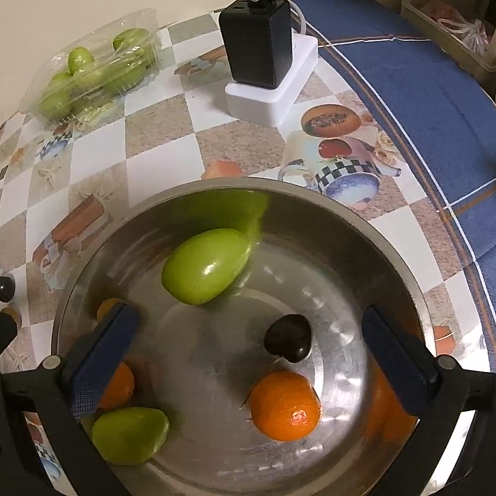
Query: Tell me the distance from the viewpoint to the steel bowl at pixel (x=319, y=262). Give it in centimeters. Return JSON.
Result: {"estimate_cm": 15.8}
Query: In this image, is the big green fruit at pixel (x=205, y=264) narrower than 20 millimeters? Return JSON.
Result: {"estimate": false}
